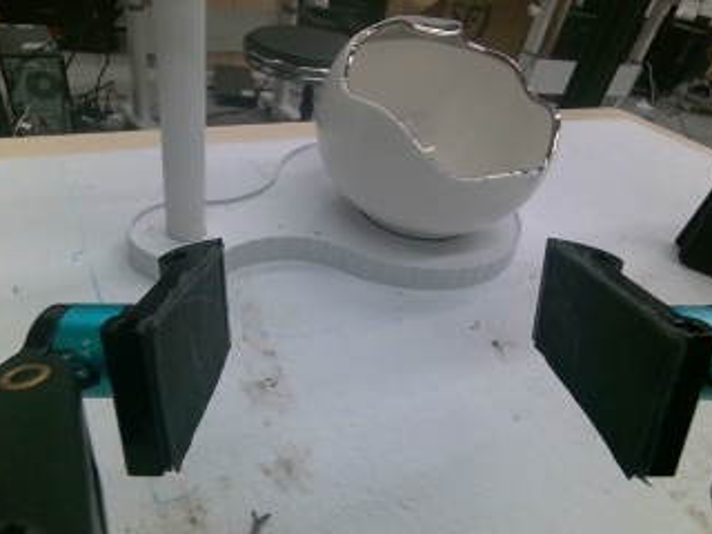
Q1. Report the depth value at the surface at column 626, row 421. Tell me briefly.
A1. 0.082 m from the camera.

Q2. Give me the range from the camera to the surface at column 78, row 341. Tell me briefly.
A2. 0.075 m.

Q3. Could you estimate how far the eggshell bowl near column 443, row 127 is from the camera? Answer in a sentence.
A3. It's about 0.333 m away.

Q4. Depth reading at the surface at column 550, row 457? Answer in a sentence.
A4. The depth is 0.201 m.

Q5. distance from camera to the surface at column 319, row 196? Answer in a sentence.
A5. It's about 0.307 m away.

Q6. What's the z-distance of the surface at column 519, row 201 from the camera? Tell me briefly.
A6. Roughly 0.262 m.

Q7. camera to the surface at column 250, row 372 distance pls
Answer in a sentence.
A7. Its depth is about 0.206 m.

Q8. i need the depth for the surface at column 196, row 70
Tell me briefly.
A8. Somewhere near 0.203 m.

